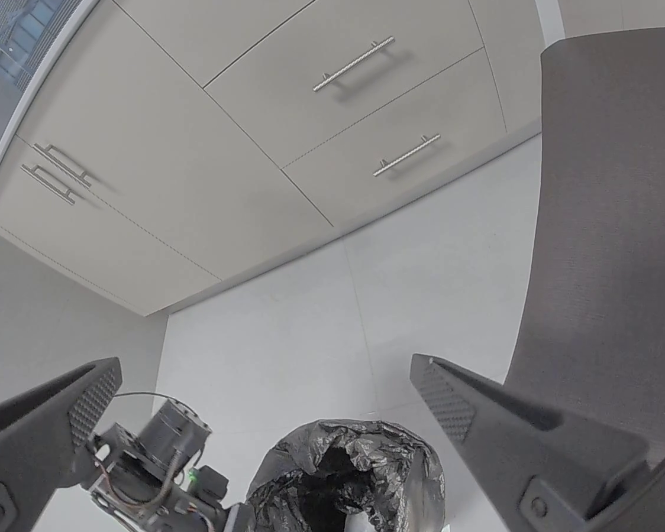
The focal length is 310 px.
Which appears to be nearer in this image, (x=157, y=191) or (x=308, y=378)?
(x=157, y=191)

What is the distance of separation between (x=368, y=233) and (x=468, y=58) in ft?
1.609

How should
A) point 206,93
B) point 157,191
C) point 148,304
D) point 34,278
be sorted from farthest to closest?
point 148,304
point 34,278
point 157,191
point 206,93

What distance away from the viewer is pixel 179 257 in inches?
30.01

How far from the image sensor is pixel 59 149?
1.404ft

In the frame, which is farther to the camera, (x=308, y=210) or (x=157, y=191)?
(x=308, y=210)

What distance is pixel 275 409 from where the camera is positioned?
72.3cm

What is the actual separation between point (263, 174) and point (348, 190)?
191 mm

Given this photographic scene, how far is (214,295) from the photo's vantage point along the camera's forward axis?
104.5cm

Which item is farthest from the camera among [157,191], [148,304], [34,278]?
[148,304]

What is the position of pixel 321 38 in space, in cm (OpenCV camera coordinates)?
(-0.1, -34.4, 39.2)

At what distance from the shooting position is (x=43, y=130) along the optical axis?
0.386 meters

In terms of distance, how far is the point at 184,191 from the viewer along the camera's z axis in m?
0.586

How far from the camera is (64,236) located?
2.034 ft

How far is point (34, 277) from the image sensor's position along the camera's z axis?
0.650 meters

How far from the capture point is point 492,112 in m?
0.556

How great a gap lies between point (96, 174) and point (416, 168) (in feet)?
2.279

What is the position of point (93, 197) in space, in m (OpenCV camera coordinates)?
(-0.536, -0.139, 0.544)

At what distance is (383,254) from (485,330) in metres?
0.304

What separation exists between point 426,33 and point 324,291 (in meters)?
0.627

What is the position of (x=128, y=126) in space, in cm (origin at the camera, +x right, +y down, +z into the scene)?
(-36.7, -24.9, 43.5)

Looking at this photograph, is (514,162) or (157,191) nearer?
(157,191)

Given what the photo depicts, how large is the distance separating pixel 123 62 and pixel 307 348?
28.67 inches
